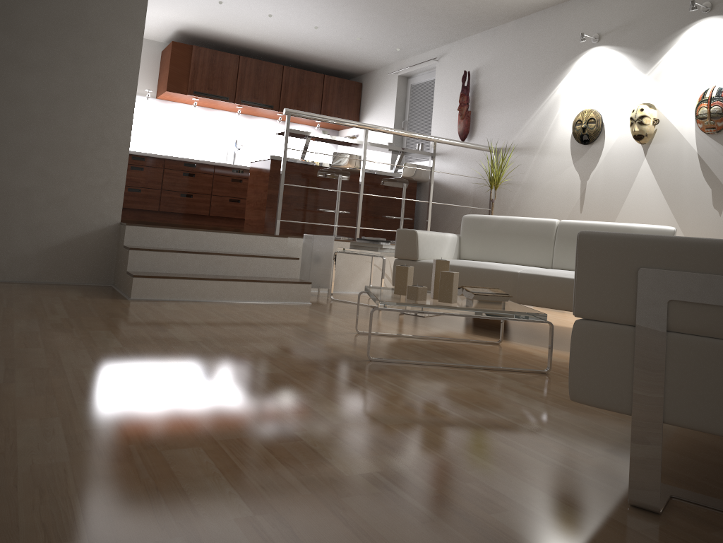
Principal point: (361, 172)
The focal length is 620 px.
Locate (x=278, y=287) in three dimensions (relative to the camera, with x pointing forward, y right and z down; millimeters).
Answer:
(4234, -568, 786)

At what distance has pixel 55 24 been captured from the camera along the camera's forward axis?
4.30 m

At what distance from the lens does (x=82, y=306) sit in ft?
11.0

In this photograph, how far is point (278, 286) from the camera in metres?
4.23

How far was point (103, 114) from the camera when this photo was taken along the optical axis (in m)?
4.42

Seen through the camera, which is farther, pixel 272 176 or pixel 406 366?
pixel 272 176

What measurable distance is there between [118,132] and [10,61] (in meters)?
0.82

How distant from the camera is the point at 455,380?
7.72ft

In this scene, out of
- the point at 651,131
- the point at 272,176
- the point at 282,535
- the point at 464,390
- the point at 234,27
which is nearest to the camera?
the point at 282,535

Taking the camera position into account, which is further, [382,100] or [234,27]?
[382,100]

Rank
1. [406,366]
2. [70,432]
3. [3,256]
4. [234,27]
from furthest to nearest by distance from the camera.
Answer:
1. [234,27]
2. [3,256]
3. [406,366]
4. [70,432]

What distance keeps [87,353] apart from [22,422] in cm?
80

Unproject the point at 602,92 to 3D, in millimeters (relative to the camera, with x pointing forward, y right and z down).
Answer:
(5210, 2032, -675)

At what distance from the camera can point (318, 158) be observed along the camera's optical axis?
30.3ft

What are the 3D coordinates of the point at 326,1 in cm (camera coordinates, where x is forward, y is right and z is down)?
(621, -35, -172)

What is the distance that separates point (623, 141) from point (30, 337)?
434cm

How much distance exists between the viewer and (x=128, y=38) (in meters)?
4.53

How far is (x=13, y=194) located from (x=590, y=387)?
3958mm

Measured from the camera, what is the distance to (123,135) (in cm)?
449

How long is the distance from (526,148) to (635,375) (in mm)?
4730

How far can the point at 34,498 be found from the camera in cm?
112

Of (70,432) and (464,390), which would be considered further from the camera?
(464,390)

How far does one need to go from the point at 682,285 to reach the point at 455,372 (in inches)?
53.6
